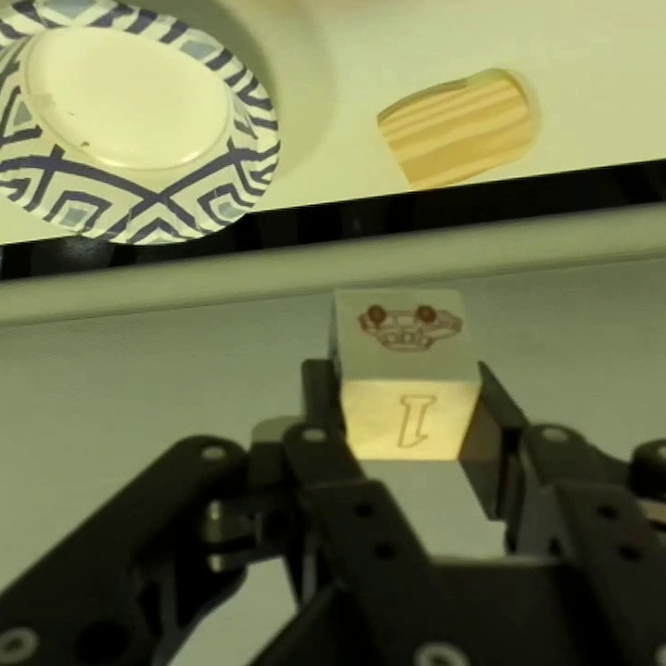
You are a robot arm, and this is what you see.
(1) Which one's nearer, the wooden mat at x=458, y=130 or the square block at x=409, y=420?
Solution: The square block
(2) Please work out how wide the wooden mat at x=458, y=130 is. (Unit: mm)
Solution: 71 millimeters
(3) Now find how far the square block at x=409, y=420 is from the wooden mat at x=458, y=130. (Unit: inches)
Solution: 9 inches
